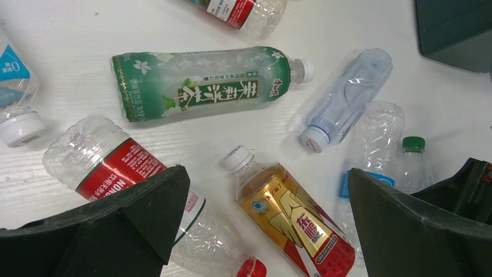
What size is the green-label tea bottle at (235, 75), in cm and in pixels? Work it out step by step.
True span ≈ 21.4 cm
Edge pixels: (118, 89), (313, 67)
Apparent span = √((313 − 118)² + (89 − 67)²) = 196 px
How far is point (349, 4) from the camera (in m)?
0.452
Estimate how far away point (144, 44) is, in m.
0.305
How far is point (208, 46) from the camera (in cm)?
33.7
